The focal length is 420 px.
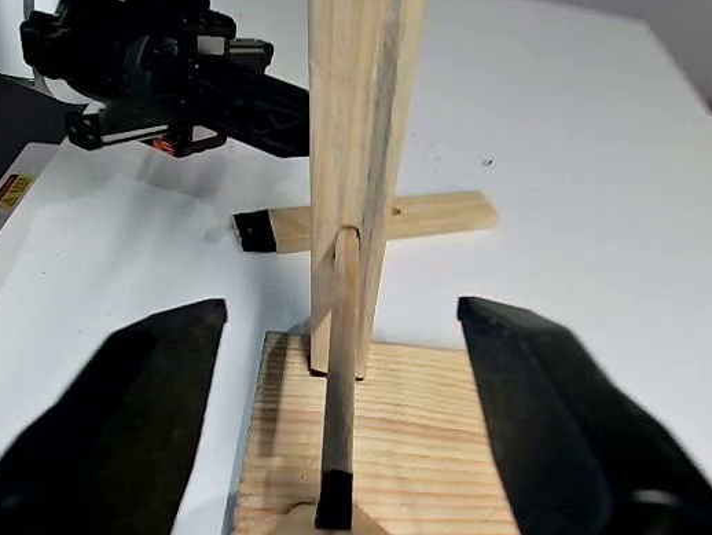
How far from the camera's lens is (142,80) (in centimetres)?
19.0

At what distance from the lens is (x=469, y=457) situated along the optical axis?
24.8 centimetres

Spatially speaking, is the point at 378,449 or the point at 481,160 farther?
the point at 481,160

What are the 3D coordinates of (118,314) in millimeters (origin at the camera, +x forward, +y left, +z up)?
(292, 166, -33)

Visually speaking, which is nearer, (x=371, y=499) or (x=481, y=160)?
(x=371, y=499)

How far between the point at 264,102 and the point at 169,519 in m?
0.17

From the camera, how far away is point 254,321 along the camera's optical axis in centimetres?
30.3

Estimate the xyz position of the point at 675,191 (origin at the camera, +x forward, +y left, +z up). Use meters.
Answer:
(0.477, -0.361, 0.085)

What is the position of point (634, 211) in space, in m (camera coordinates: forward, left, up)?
(0.446, -0.294, 0.059)

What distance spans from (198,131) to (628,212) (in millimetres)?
432

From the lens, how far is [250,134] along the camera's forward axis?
196 mm

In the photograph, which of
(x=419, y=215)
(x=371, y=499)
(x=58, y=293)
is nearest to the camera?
(x=371, y=499)

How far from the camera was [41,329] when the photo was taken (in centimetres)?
27.7

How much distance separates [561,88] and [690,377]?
0.41 metres

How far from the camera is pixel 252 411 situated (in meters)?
0.26

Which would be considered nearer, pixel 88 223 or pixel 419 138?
pixel 88 223

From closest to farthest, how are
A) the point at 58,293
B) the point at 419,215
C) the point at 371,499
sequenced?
1. the point at 371,499
2. the point at 58,293
3. the point at 419,215

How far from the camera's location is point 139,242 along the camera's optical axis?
331 mm

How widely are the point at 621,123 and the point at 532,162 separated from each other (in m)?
0.18

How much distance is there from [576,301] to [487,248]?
0.09 metres

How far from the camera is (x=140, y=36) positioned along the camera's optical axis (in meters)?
0.19

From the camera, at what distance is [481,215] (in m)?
0.38

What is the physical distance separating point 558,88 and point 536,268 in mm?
333
